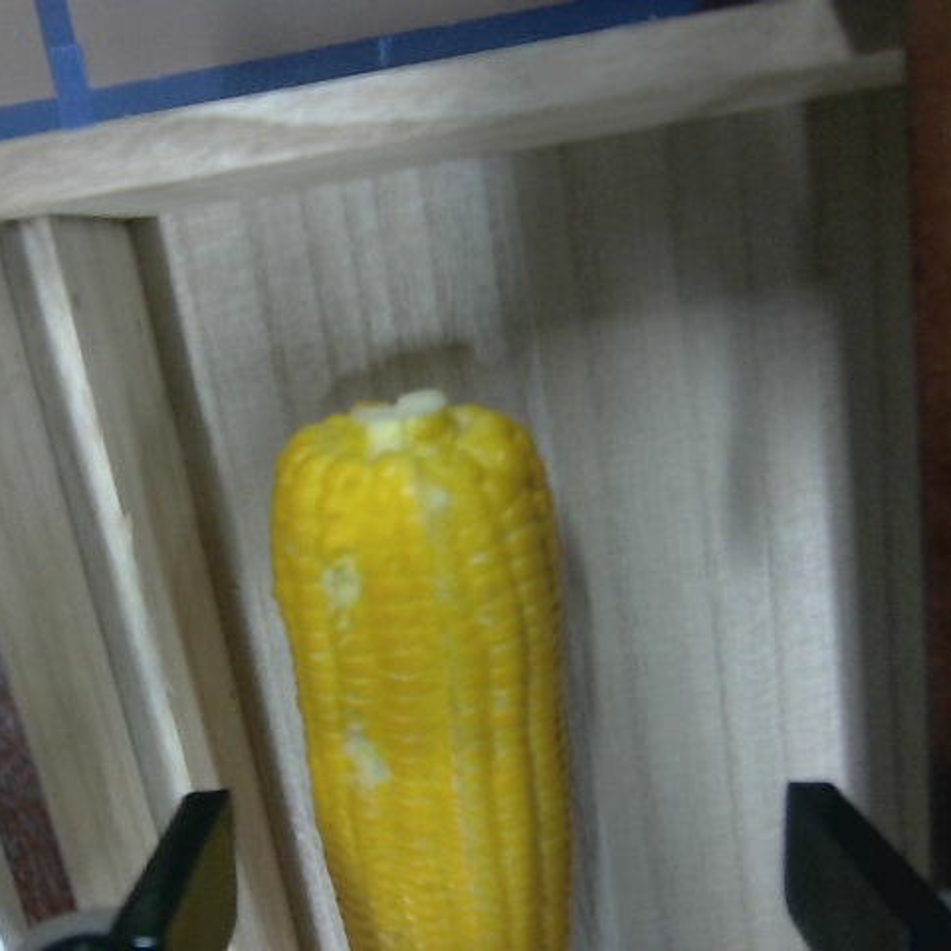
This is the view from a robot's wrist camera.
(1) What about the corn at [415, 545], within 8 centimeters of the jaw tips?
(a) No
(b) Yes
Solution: b
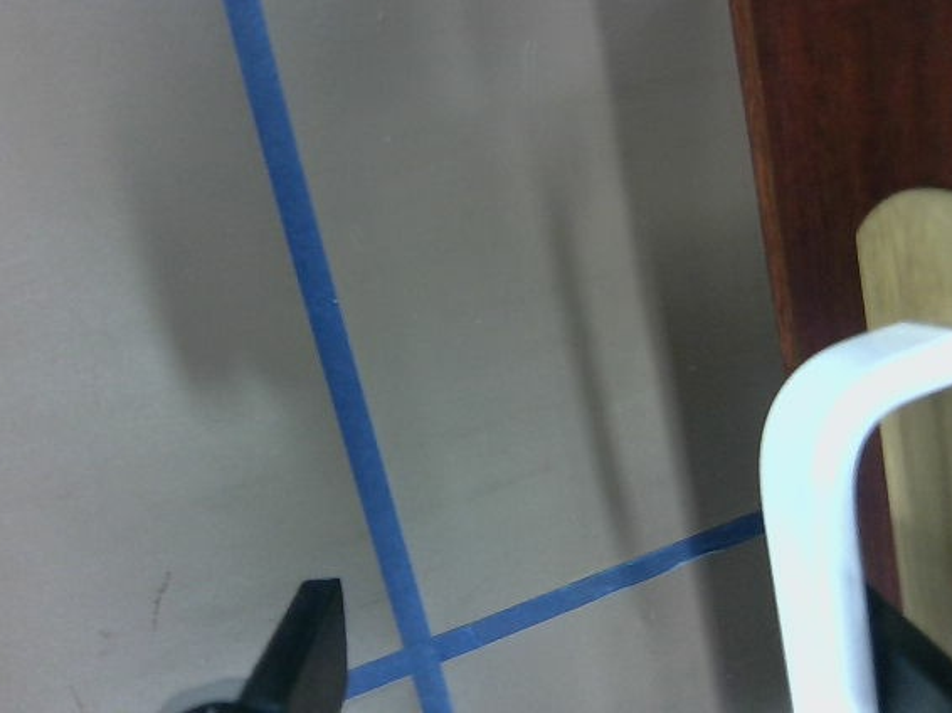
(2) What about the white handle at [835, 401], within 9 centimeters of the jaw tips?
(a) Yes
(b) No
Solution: a
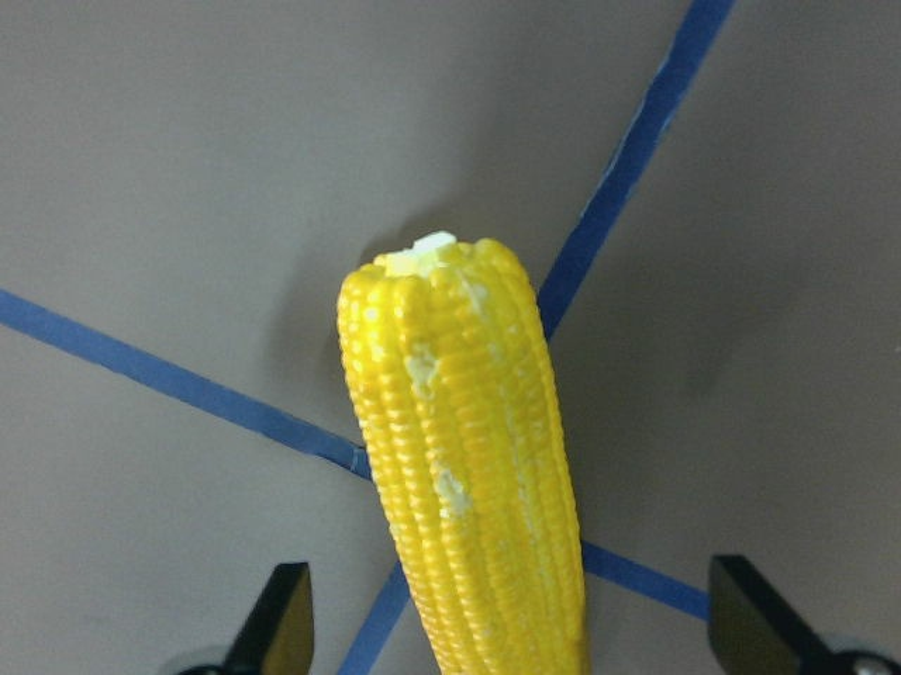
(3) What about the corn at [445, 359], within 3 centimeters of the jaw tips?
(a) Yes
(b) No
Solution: b
